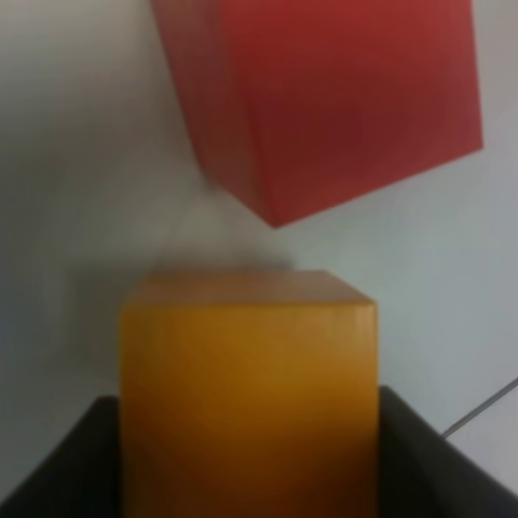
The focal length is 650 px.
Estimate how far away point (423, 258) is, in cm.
17.0
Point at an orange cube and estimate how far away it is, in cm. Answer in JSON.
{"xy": [248, 389], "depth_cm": 10.3}
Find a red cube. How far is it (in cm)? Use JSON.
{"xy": [332, 97], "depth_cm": 9.9}
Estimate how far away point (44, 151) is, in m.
0.125
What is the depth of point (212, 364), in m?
0.102
